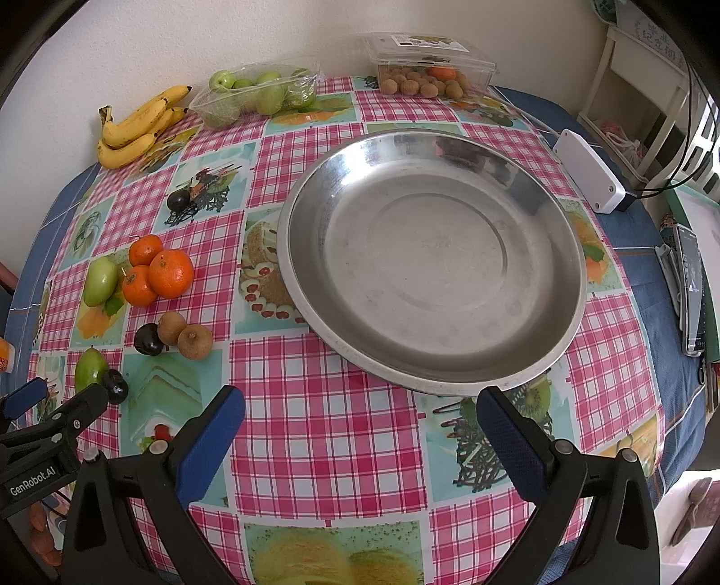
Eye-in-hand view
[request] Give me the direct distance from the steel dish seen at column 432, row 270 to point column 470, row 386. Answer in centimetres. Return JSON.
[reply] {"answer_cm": 9.4}
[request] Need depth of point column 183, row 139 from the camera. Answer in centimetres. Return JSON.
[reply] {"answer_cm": 30.4}
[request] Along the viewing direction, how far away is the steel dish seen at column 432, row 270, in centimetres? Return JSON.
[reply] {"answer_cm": 19.4}
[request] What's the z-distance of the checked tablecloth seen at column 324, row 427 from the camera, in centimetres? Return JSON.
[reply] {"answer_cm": 15.5}
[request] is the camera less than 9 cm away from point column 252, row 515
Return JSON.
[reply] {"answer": false}
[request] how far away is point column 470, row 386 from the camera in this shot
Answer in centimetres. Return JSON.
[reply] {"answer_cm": 12.9}
